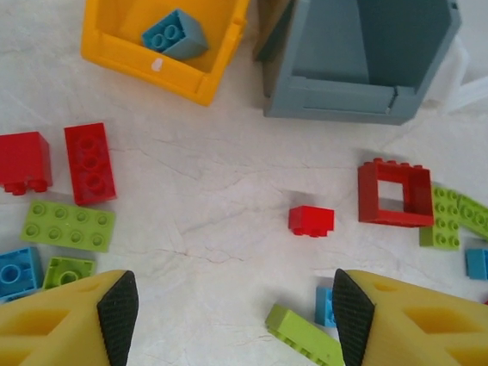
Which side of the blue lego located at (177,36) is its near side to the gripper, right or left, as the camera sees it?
right
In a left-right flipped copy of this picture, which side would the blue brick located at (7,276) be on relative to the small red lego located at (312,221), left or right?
right
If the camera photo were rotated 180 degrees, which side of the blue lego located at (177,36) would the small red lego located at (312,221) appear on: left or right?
left
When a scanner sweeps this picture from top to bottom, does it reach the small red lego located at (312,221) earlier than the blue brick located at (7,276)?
yes
